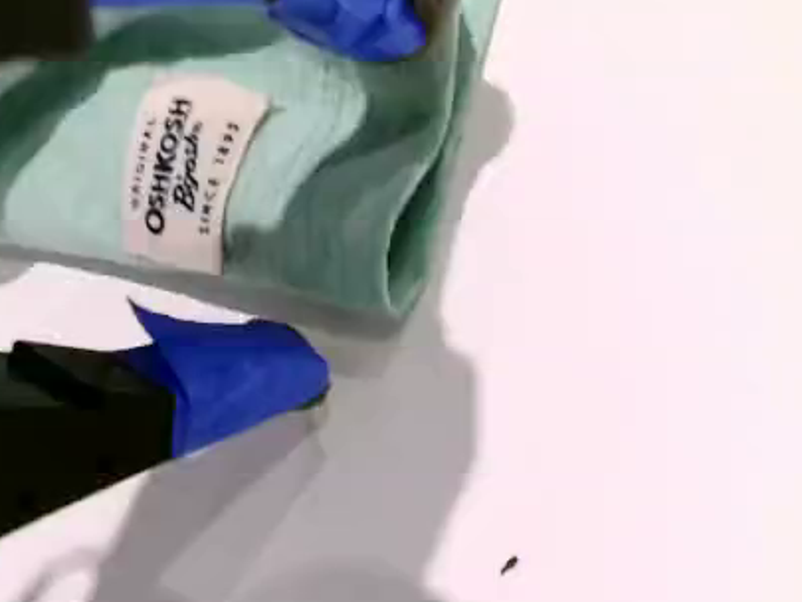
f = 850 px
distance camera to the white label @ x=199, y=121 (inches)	4.3
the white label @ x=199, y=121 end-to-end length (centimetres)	2.7
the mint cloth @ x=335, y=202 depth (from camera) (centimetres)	10.3
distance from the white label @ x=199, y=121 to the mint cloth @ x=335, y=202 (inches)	0.9
